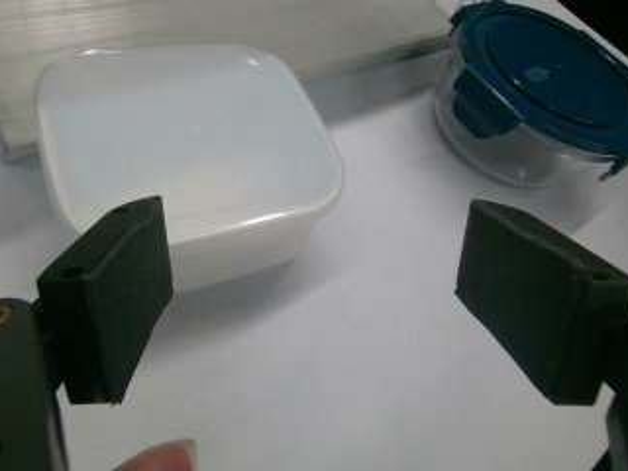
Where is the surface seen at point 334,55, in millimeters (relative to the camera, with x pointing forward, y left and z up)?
(328, -15, 138)

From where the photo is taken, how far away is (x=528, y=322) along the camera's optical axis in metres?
0.09

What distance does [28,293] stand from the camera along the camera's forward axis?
0.616ft

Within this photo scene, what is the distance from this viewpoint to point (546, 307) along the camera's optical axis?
0.08 meters

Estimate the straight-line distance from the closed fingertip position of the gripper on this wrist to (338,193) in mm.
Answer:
88

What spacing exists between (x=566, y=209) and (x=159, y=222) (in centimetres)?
33.8

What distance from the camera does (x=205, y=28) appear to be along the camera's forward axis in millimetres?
302

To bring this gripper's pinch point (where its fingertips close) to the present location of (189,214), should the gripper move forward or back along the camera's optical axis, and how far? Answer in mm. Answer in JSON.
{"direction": "forward", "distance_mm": 57}

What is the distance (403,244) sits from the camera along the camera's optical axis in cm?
27.3

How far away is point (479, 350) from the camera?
25.0cm

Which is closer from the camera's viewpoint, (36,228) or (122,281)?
(122,281)

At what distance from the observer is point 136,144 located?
6.86 inches

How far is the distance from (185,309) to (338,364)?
8.2 cm

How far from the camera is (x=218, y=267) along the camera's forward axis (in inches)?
8.02

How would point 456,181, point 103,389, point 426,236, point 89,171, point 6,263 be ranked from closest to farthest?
1. point 103,389
2. point 89,171
3. point 6,263
4. point 426,236
5. point 456,181

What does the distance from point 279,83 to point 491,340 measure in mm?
189

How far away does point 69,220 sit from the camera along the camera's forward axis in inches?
5.84

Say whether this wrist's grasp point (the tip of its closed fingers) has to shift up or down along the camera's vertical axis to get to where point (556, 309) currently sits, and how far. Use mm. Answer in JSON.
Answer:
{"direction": "down", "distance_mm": 18}

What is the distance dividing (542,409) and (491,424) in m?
0.04

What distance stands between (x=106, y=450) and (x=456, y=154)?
299 mm

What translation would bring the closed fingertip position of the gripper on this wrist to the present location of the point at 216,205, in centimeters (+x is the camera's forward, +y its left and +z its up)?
(6.3, 3.7, 0.8)

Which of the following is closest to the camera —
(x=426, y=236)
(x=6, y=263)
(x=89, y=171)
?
(x=89, y=171)

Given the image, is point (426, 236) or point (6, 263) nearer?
point (6, 263)

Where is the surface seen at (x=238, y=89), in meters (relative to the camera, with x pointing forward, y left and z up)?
(0.208, 0.038, 0.072)

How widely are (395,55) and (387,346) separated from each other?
10.04 inches

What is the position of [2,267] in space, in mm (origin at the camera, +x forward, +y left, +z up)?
(190, 146, -15)

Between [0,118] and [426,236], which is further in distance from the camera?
[426,236]
